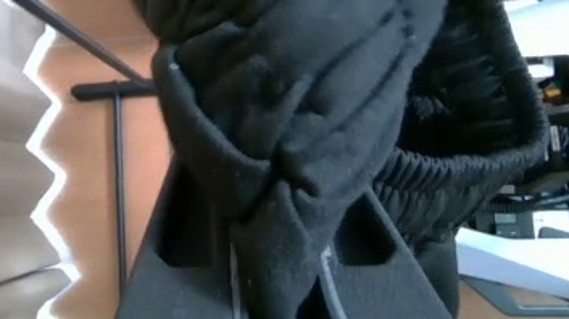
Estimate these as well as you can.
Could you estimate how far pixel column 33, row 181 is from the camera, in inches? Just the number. 46.8
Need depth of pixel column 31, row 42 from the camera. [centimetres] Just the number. 129.7
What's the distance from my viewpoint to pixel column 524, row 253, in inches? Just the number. 42.8
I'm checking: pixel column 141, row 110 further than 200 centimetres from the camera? no
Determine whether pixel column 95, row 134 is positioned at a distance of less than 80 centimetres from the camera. no
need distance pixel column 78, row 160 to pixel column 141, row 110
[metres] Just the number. 0.209
